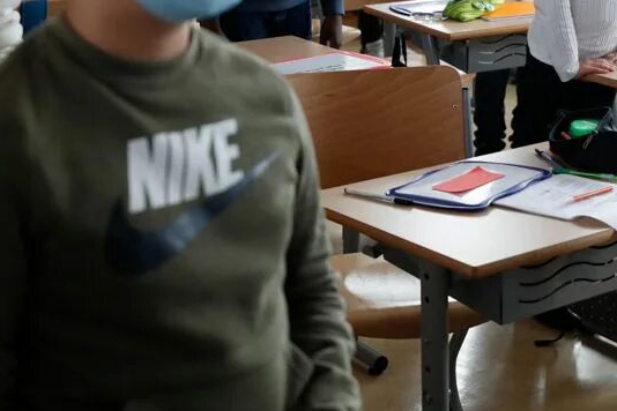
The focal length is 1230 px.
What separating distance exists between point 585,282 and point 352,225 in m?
0.44

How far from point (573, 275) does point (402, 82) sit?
0.69 metres

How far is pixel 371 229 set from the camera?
222 cm

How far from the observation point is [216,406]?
1.05m

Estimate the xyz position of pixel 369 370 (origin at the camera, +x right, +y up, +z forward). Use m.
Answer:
(0.16, -0.42, 3.15)

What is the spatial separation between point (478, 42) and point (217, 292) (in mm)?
2936

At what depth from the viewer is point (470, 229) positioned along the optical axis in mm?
2212

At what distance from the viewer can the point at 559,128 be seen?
256 cm

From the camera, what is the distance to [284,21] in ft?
12.1

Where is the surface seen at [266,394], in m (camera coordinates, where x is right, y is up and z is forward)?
(-0.04, -0.16, 1.09)

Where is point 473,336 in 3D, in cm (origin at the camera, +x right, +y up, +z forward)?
(45, -36, 336)

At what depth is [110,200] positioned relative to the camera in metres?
0.98

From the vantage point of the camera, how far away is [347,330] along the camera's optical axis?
1220mm

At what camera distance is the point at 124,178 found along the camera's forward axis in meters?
0.98

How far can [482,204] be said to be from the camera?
2302 mm
